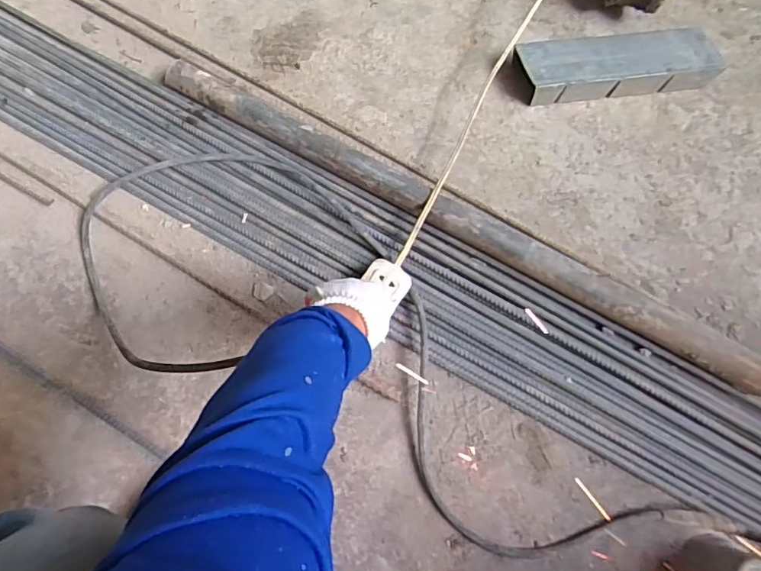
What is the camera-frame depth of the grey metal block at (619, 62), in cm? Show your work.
Opposite edges: (523, 75), (722, 56)
True size across the view ≈ 35.0 cm
Size in pixels = √((722 - 523)² + (75 - 56)²) = 200 px
Focal length ≈ 510 px
Depth = focal length · true size / size in pixels = 510 · 35.0 / 200 = 89.2 cm
